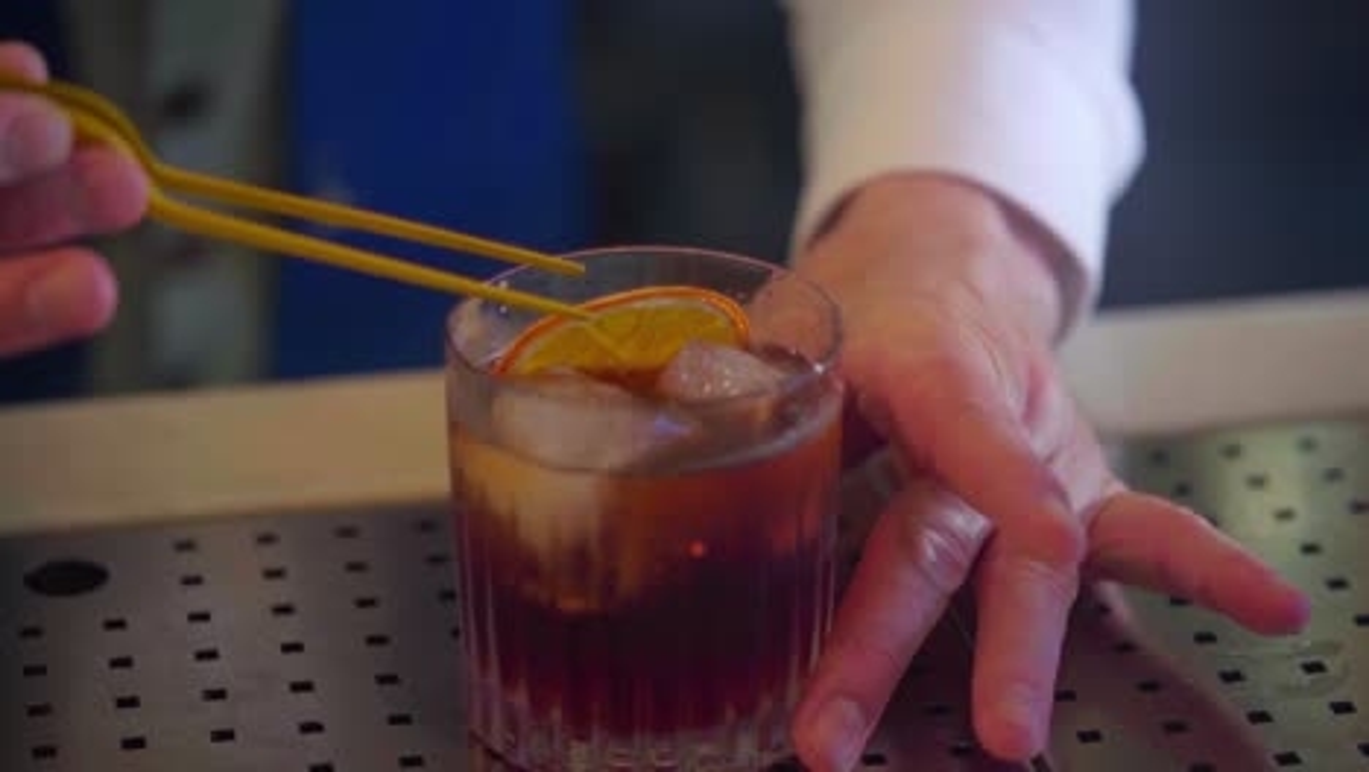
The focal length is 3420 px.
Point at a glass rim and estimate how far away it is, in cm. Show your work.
Location: (700, 407)
Endpoints: (446, 326), (843, 331)
Apparent size = sqrt((843 - 446)^2 + (331 - 326)^2) = 397 px
True size ≈ 8.5 cm
Depth = focal length * true size / apparent size = 3420 * 8.5 / 397 = 73.2 cm
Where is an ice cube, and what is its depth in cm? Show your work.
Location: (586, 422)
Endpoints: (492, 413), (691, 434)
Apparent size = sqrt((691 - 492)^2 + (434 - 413)^2) = 200 px
True size ≈ 4.1 cm
Depth = focal length * true size / apparent size = 3420 * 4.1 / 200 = 70.1 cm
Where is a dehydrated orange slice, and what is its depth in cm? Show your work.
Location: (627, 331)
Endpoints: (501, 358), (744, 311)
Apparent size = sqrt((744 - 501)^2 + (358 - 311)^2) = 248 px
True size ≈ 5.5 cm
Depth = focal length * true size / apparent size = 3420 * 5.5 / 248 = 75.8 cm
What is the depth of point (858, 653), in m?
0.764
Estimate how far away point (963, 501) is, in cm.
79.3
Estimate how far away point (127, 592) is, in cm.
83.7
